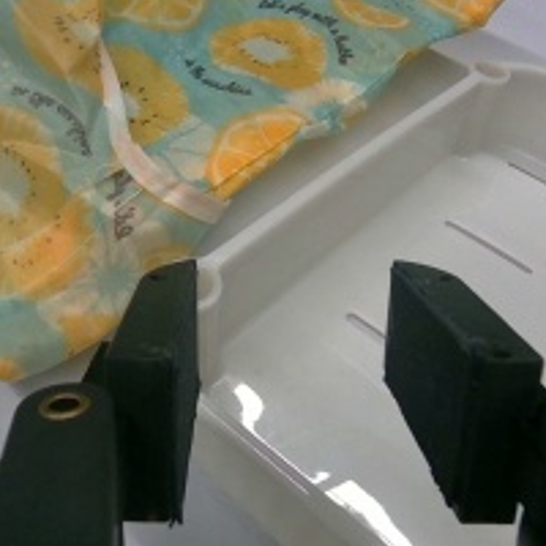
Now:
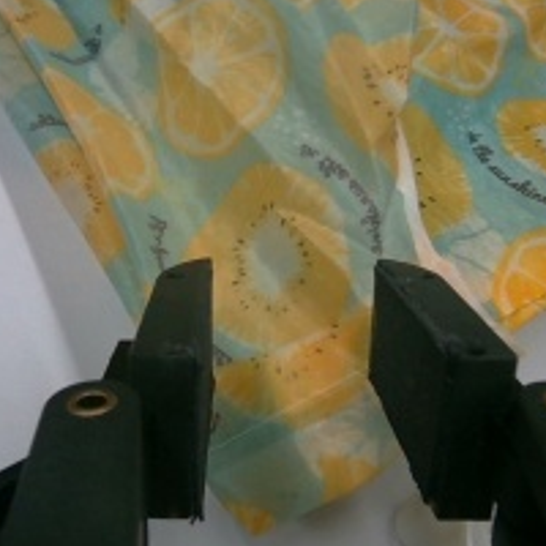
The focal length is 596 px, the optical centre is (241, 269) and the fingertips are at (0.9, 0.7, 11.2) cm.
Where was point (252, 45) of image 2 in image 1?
out of view
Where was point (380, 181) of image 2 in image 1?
[80, 99]
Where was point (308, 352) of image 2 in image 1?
[38, 242]
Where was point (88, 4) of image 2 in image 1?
out of view
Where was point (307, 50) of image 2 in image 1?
out of view
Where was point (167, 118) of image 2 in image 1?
out of view
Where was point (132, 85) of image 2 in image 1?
out of view
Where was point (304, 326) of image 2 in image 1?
[37, 225]
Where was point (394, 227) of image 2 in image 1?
[98, 133]
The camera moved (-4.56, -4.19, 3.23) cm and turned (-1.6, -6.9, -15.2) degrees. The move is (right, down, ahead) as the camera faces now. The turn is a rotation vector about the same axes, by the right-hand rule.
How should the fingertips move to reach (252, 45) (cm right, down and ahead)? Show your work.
In image 1: out of view, so can't triangulate
Depth ~ 16.1 cm
Right of the camera = (x - centre x) * depth / focal length = (252 - 241) * 16.1 / 596 = 0.3 cm
Down from the camera = (y - centre y) * depth / focal length = (45 - 269) * 16.1 / 596 = -6.1 cm
Offset = (right, down, depth) - fingertips = (0.3, -6.1, 16.1) - (0.9, 0.7, 11.2) = (-0.6, -6.8, 4.9) cm
Between the fingers? no
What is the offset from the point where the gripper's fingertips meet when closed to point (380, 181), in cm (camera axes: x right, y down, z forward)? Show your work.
In image 1: (80, 99)
Lens distortion: small
With the camera's turn undone = (80, 99) rotated by (1.6, 6.9, 15.2) degrees = (204, 58)
Shift in x = 204 - 380 = -176 px
Pixels from centre = 204 - 241 = -37 px
Depth = (focal length * move right - pixels from centre * move ahead) / shift = (596 * (-4.56) - (-37) * 3.23) / (-176) = (-2717.76 - (-119.51)) / (-176) = -2598.25 / (-176) = 14.8 cm
Right of the camera = (x - centre x) * depth / focal length = (380 - 241) * 14.8 / 596 = 3.5 cm
Down from the camera = (y - centre y) * depth / focal length = (181 - 269) * 14.8 / 596 = -2.2 cm
Offset = (right, down, depth) - fingertips = (3.5, -2.2, 14.8) - (0.9, 0.7, 11.2) = (2.6, -2.9, 3.6) cm
Between the fingers? no
